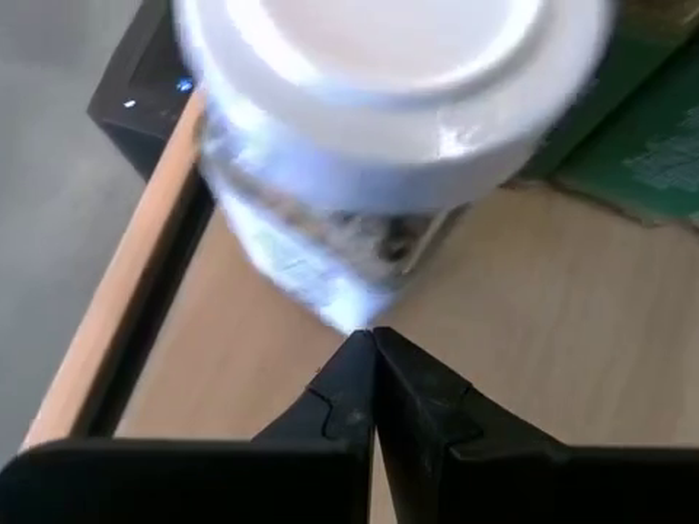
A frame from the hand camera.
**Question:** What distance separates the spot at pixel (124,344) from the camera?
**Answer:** about 6.3 in

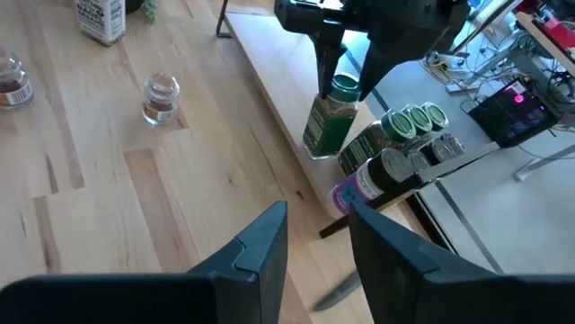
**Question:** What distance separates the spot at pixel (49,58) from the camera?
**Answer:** about 14.1 in

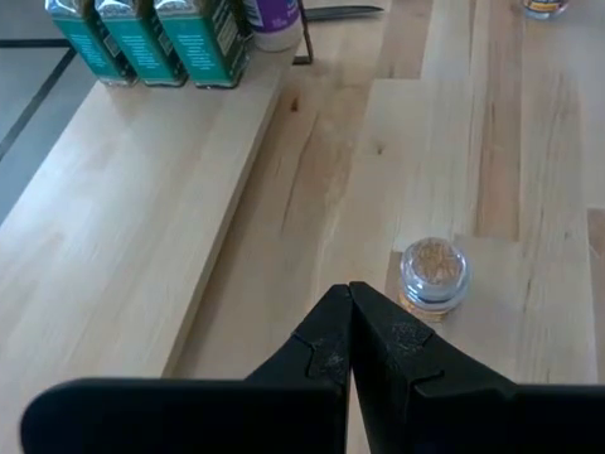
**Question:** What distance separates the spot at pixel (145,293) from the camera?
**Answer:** about 10.9 in

